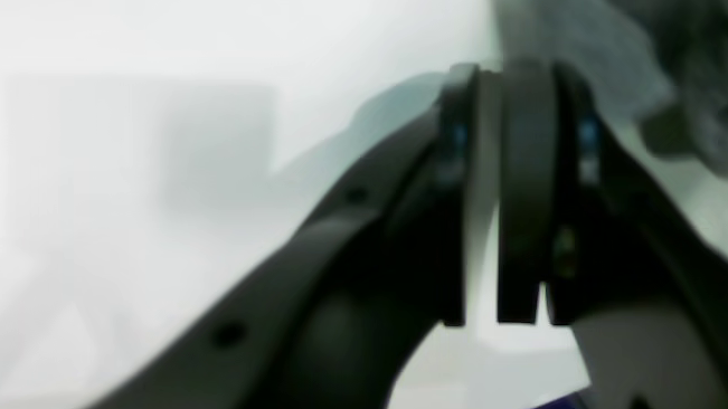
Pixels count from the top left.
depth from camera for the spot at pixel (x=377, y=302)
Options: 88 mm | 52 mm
88 mm
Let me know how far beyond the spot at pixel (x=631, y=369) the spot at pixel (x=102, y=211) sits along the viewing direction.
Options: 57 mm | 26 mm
57 mm
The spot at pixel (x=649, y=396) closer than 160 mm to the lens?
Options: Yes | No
Yes
